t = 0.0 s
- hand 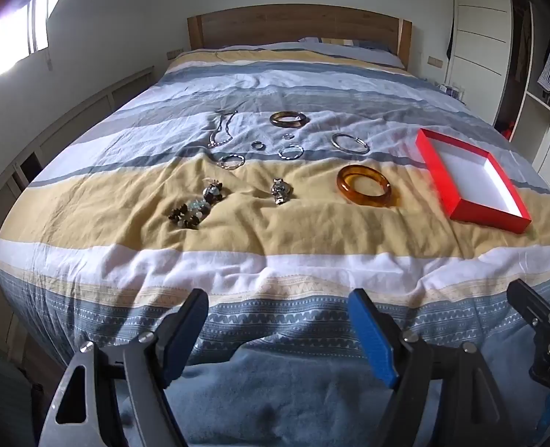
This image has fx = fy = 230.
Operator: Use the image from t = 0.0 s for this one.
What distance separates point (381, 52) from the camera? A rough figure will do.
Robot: About 120 cm.
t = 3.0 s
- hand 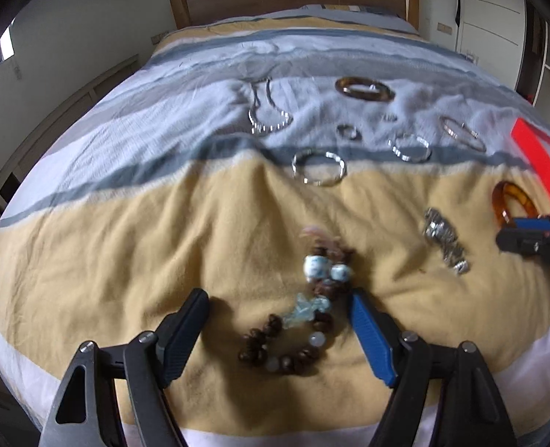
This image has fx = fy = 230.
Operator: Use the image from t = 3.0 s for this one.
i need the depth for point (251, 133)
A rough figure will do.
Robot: About 19 cm.
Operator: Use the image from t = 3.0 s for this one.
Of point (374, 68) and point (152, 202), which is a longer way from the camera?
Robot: Point (374, 68).
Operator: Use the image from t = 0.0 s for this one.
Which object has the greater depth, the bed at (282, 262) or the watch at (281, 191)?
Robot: The watch.
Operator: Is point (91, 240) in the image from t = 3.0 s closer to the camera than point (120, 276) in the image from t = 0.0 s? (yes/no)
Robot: Yes.
